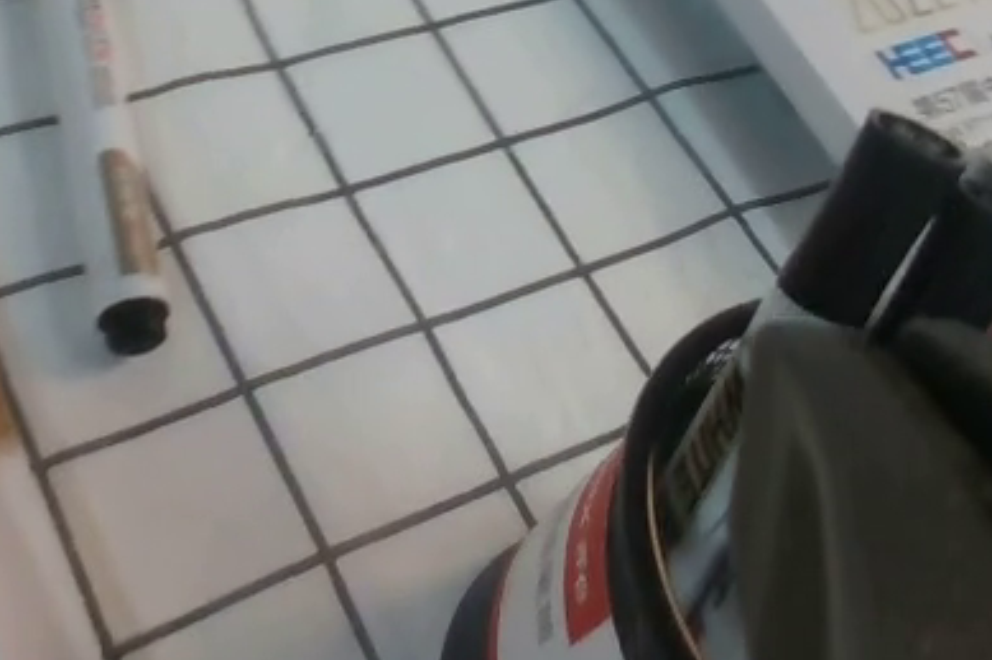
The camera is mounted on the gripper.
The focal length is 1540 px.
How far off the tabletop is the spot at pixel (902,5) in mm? Approx. 28 millimeters
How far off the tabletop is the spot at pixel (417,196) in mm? Approx. 0 millimeters
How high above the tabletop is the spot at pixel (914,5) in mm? Approx. 28 millimeters
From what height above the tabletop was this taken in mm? Approx. 298 millimeters
